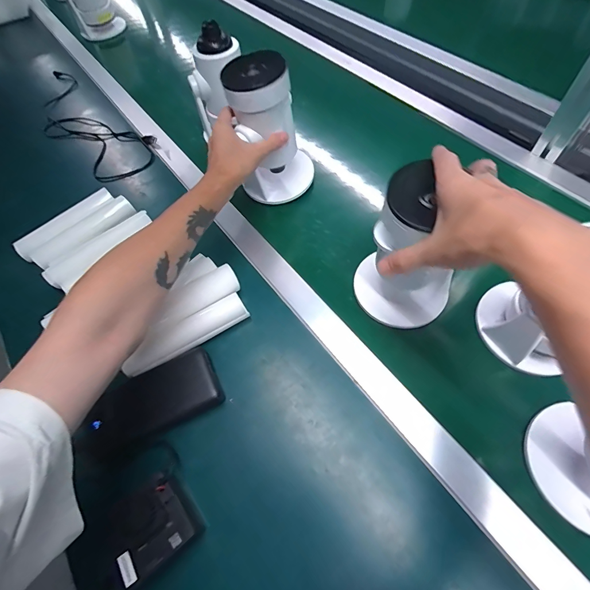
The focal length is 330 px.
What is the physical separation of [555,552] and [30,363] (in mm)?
607

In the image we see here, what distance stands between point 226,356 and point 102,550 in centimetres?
21.7

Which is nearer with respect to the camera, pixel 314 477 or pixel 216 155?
pixel 314 477

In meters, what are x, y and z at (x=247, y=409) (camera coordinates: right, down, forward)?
(-0.056, 0.135, 0.392)

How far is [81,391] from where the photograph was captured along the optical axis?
0.846 feet

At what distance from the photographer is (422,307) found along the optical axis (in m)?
0.435

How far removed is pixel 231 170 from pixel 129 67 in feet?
2.845

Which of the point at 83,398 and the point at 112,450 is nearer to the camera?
the point at 83,398

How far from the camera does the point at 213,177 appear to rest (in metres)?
0.411

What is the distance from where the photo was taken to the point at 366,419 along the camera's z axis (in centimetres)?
37.7

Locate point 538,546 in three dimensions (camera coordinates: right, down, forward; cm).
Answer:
(31.2, 32.2, 42.7)

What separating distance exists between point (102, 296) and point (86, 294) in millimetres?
12

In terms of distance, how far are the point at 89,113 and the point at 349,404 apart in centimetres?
81.6

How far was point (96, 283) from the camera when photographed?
291 mm

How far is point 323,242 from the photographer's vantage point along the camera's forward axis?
1.683 feet

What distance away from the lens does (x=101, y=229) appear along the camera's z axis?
20.60 inches

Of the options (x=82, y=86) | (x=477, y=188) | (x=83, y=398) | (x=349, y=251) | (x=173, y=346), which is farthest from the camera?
(x=82, y=86)

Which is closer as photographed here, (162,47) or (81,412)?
(81,412)

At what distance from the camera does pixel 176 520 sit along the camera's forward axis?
31.4 centimetres

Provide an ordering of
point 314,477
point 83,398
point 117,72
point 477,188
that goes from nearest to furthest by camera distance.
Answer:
point 477,188 < point 83,398 < point 314,477 < point 117,72

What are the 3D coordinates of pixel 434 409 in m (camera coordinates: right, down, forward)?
(0.205, 0.168, 0.490)

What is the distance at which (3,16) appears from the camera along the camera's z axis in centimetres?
88.9

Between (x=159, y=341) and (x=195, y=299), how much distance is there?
68mm
